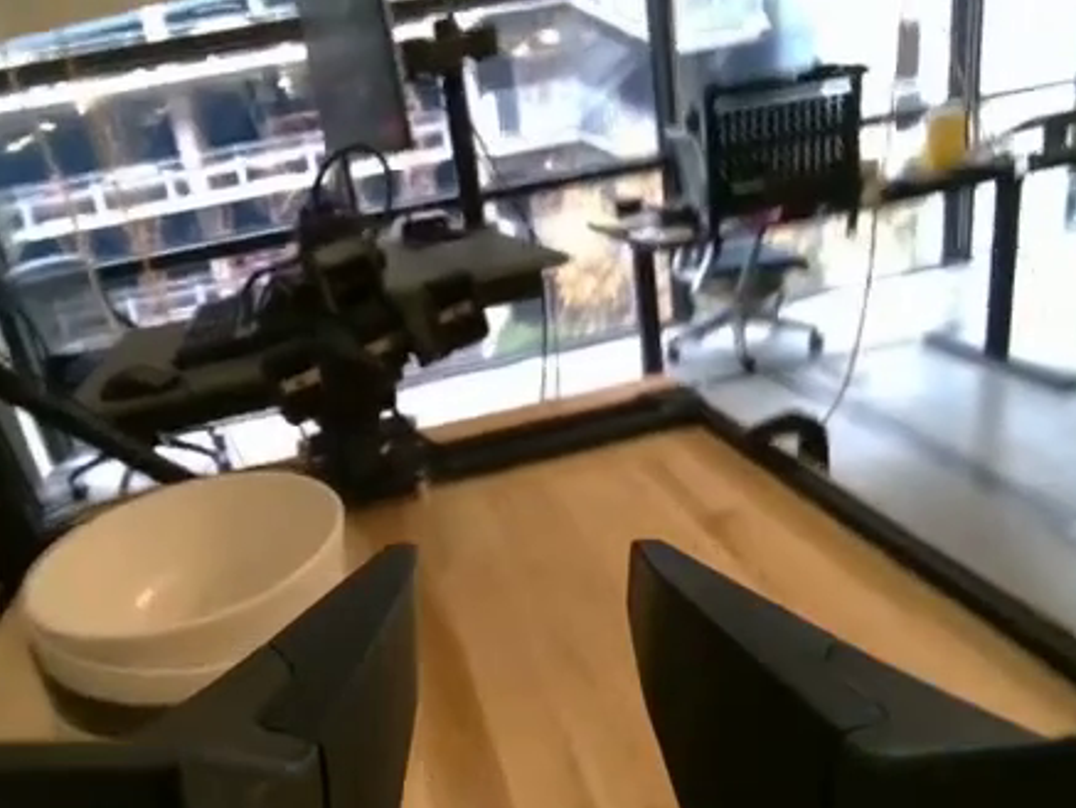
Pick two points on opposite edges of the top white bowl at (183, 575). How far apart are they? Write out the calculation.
Physical size ≈ 13.9 cm
Opposite edges: (26, 608), (342, 545)
Apparent size = √((342 − 26)² + (608 − 545)²) = 322 px
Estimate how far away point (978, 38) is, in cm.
393.0
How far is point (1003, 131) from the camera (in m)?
2.73
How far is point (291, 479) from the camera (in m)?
0.44
